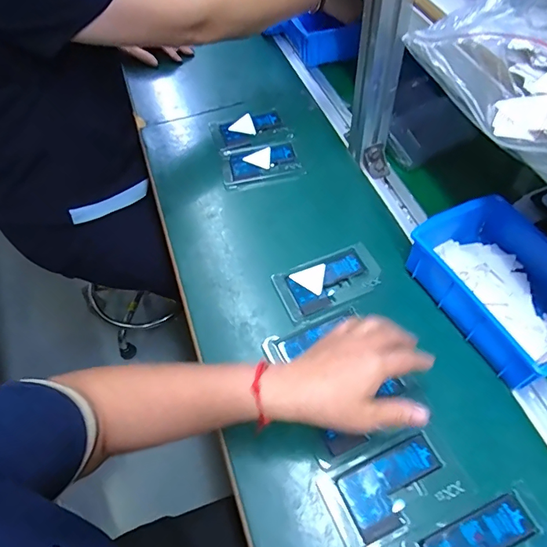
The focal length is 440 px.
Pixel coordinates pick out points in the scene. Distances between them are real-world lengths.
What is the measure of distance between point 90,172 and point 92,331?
72.4 cm

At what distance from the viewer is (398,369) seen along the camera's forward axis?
15.19 inches

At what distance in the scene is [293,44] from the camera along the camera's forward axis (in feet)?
2.731

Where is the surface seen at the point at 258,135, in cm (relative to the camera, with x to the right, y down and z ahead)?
(-2.4, -21.7, 69.7)

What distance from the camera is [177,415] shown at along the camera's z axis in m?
0.387

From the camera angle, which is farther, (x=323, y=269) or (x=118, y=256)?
(x=118, y=256)

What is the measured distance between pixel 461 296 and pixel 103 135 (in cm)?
63.2

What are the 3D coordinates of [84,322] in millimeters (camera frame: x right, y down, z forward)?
(-573, 149, 1340)

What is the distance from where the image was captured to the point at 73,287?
4.214 ft

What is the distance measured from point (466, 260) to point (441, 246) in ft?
0.112

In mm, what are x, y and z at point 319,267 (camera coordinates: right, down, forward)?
(58, -7, 554)

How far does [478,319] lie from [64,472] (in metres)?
0.404

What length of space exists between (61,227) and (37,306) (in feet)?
1.895

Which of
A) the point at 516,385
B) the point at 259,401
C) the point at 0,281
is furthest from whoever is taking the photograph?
the point at 0,281

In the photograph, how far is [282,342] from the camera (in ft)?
1.645

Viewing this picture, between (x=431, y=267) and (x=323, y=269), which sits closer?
(x=431, y=267)

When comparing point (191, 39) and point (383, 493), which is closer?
point (383, 493)

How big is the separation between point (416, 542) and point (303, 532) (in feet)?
0.324

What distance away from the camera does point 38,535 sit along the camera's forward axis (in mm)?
230

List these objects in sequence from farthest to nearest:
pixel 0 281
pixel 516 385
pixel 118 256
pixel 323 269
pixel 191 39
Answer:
pixel 0 281 → pixel 118 256 → pixel 191 39 → pixel 323 269 → pixel 516 385

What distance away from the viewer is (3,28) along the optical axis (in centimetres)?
58.1

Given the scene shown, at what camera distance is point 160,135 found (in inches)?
28.66

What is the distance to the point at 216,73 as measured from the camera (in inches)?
33.53
